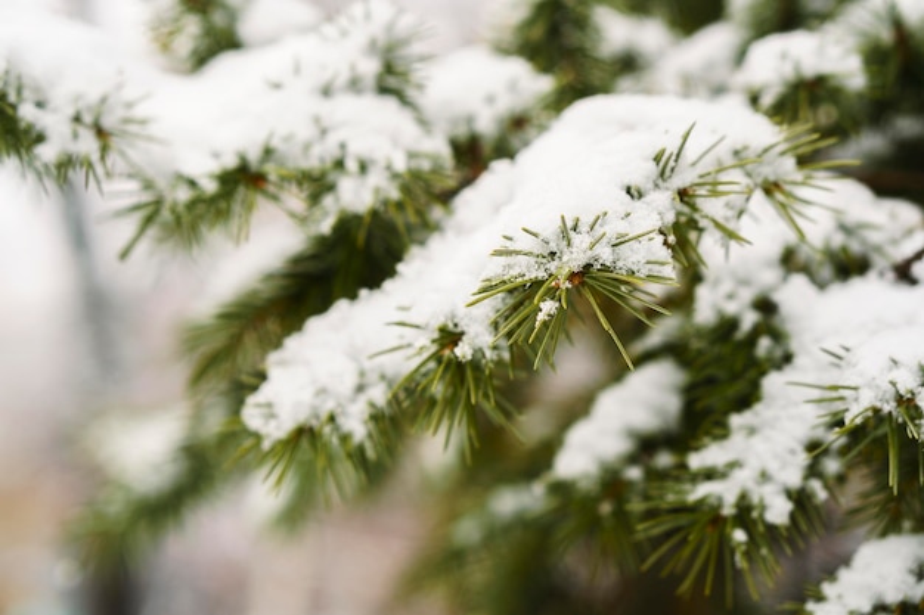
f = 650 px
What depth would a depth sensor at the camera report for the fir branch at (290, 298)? 25.2 cm
